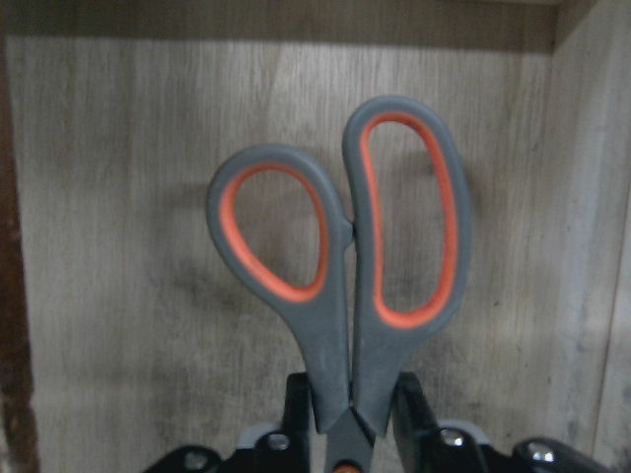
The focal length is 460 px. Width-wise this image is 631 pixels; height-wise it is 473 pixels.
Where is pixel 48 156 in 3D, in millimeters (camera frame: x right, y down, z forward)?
(-102, -31, 173)

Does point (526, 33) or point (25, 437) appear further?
point (526, 33)

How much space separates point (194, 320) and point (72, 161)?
77mm

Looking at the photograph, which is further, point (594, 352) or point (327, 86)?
point (327, 86)

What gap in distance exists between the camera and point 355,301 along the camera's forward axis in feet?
0.462

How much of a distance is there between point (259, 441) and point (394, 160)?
4.20 inches

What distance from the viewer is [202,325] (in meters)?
0.180

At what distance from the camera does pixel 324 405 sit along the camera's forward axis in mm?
141

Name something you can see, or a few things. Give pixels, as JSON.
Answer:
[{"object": "scissors", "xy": [346, 266]}]

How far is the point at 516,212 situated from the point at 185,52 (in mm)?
136

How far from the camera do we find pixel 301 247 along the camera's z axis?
17.4 centimetres

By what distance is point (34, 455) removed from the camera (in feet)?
0.354

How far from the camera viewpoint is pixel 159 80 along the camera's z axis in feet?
0.555

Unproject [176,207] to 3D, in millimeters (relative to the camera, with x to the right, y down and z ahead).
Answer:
(-53, -12, 175)

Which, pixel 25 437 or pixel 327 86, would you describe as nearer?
pixel 25 437

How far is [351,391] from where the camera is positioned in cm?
14.3

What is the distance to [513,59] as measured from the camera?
0.165 metres

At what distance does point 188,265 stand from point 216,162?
0.041 metres
